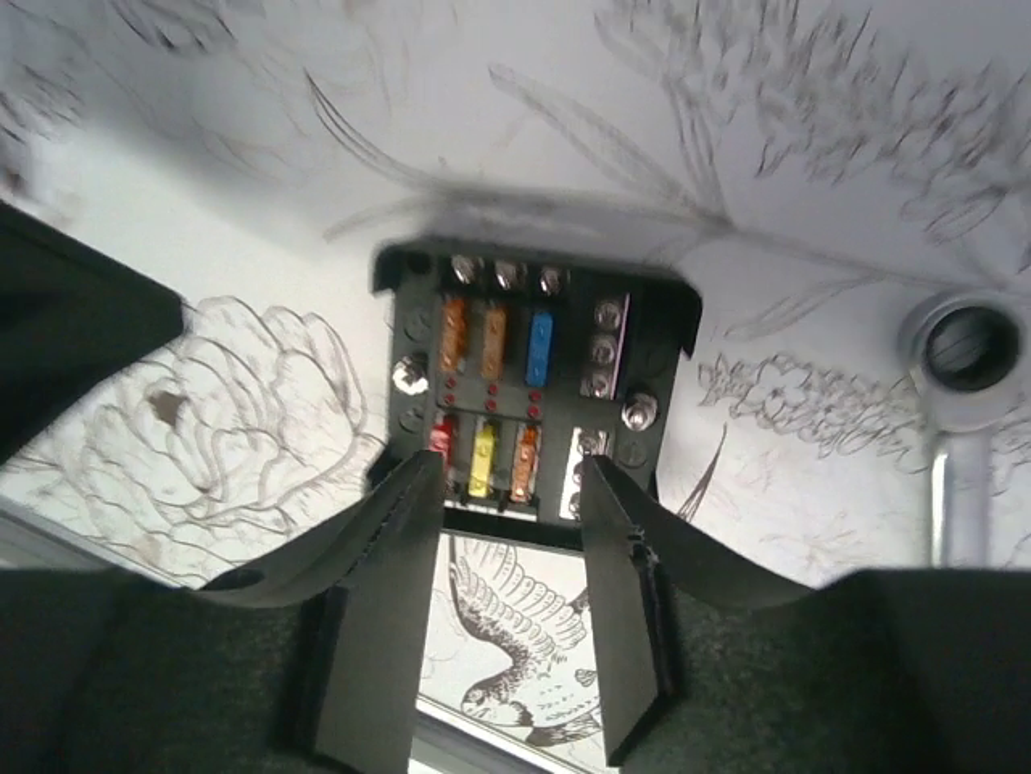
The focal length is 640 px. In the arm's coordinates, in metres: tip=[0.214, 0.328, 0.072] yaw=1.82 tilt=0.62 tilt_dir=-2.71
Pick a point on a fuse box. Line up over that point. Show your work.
Fuse box: at (535, 362)
Going straight down, the gripper lands at: (517, 418)
Offset right in the picture: about 0.005 m
Offset up in the picture: about 0.017 m
Picture right, in the arm's axes = (cos(yaw), sin(yaw)) = (cos(1.82), sin(1.82)) = (-0.247, 0.969)
Picture up, in the arm's axes = (-sin(yaw), cos(yaw)) = (-0.969, -0.247)
Move = offset right * picture right + offset up * picture up = 0.005 * (-0.247, 0.969) + 0.017 * (-0.969, -0.247) = (-0.018, 0.001) m
Goal = tip + move = (0.214, 0.328) + (-0.018, 0.001) = (0.196, 0.329) m
Length of the move = sqrt((-0.018)^2 + 0.001^2) = 0.018 m
Lined up to begin with (within 0.02 m)? 0.018 < 0.02, so yes
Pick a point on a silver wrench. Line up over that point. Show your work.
Silver wrench: at (960, 339)
Going straight down, the gripper lands at: (517, 418)
Offset right in the picture: about 0.130 m
Offset up in the picture: about 0.022 m
Picture right, in the arm's axes = (cos(yaw), sin(yaw)) = (cos(1.82), sin(1.82)) = (-0.247, 0.969)
Picture up, in the arm's axes = (-sin(yaw), cos(yaw)) = (-0.969, -0.247)
Move = offset right * picture right + offset up * picture up = 0.130 * (-0.247, 0.969) + 0.022 * (-0.969, -0.247) = (-0.053, 0.121) m
Goal = tip + move = (0.214, 0.328) + (-0.053, 0.121) = (0.161, 0.449) m
Length of the move = sqrt((-0.053)^2 + 0.121^2) = 0.132 m
Lined up to begin with (within 0.02 m)? 0.132 >= 0.02, so no
